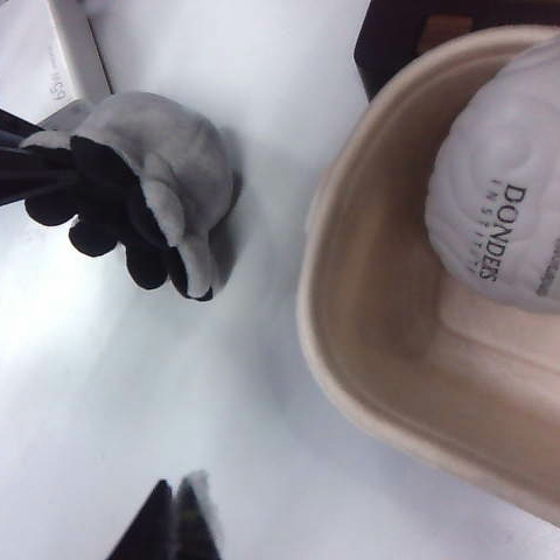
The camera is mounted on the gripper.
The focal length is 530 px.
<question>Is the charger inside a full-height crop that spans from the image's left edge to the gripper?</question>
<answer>yes</answer>
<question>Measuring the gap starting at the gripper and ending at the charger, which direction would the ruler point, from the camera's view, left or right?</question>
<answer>left</answer>
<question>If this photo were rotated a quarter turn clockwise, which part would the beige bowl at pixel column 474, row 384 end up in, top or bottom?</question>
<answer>bottom</answer>
